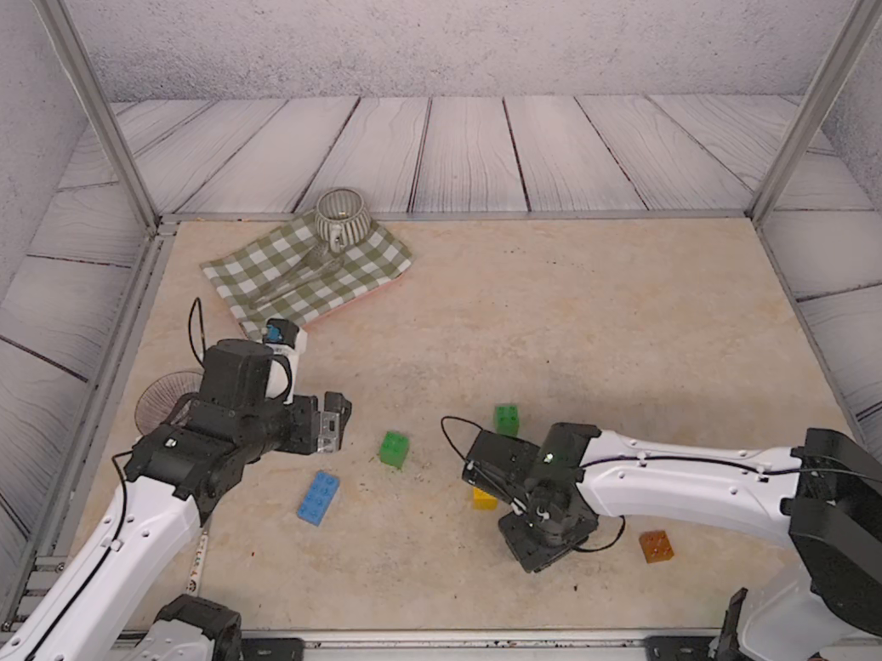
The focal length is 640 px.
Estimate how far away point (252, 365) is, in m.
0.62
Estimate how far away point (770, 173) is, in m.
1.19
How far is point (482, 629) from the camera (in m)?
0.78
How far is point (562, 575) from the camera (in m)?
0.82
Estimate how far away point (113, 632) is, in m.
0.46
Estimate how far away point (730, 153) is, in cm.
117.7
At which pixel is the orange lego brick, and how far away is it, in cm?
(655, 545), 82.7 cm
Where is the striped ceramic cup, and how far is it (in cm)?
(343, 220), 113.1 cm
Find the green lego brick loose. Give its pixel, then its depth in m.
(393, 447), 0.900 m
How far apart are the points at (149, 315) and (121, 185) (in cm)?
25.8
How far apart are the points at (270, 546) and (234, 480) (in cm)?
31.9
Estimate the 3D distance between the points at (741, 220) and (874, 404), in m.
0.41
